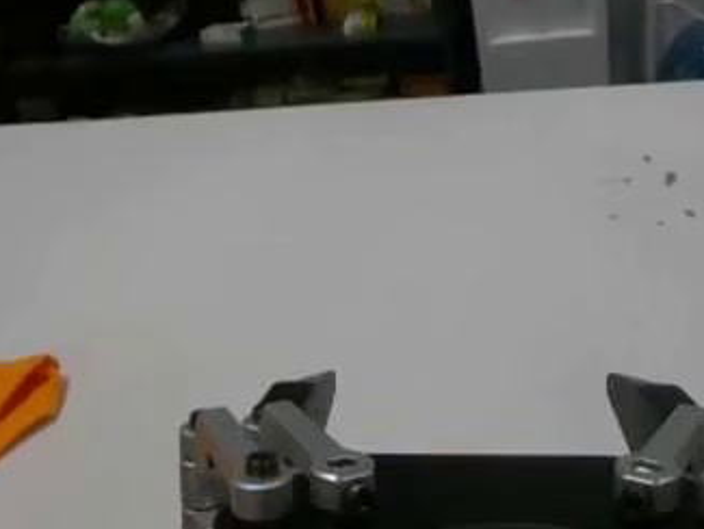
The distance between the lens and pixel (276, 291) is 47.7 cm.
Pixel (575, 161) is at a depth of 51.5 cm.
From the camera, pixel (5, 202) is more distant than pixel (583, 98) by 8.9 cm.
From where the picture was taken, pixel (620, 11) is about 173.5 cm away.
